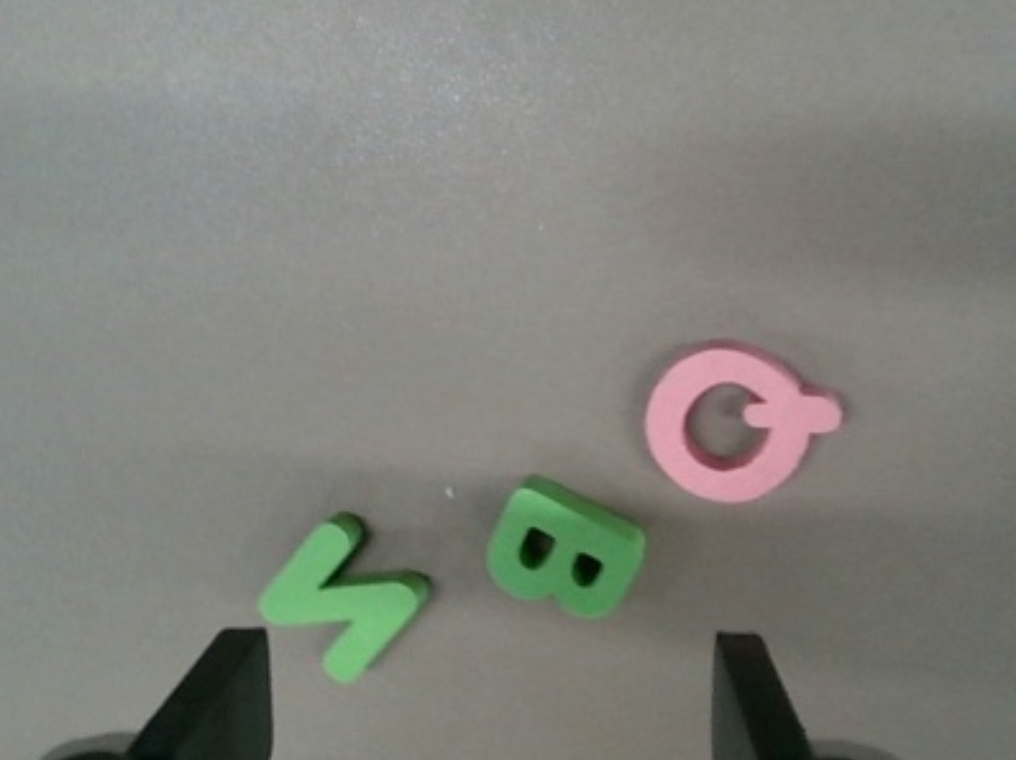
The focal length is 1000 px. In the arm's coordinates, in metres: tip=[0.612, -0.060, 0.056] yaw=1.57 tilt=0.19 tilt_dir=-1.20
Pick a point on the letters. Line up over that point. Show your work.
Letters: pixel (564, 551)
Where the gripper would land: (549, 573)
Error right in the image ≈ 0.003 m
Error up in the image ≈ 0.005 m
Image right, in the arm's axes = (cos(yaw), sin(yaw)) = (cos(1.57), sin(1.57)) = (0.001, 1.000)
Image up, in the arm's axes = (-sin(yaw), cos(yaw)) = (-1.000, 0.001)
Move = error right × image right + error up × image up = 0.003 × (0.001, 1.000) + 0.005 × (-1.000, 0.001) = (-0.005, 0.003) m
Goal = tip + move = (0.612, -0.060) + (-0.005, 0.003) = (0.607, -0.057) m
Length of the move = √((-0.005)² + 0.003²) = 0.006 m
Lined up to begin with (within 0.02 m)? 0.006 < 0.02, so yes
